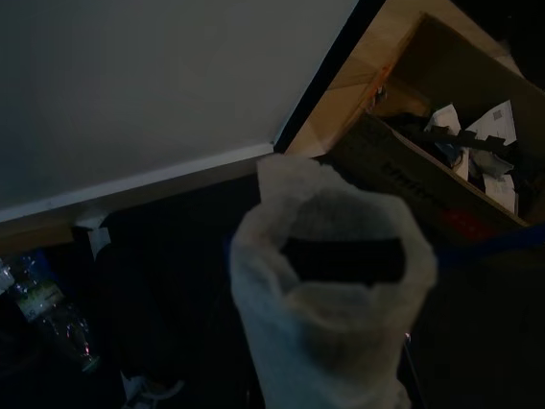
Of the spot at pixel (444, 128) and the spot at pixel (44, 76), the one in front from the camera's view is the spot at pixel (44, 76).
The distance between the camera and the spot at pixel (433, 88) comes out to 81.8cm.
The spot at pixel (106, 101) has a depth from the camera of 36.9cm.
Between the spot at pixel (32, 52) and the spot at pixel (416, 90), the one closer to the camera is the spot at pixel (32, 52).
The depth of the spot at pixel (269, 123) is 55.8cm.
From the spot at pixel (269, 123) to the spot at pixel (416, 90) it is 44.0cm.
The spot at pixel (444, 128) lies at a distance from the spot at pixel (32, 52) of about 67.7cm.
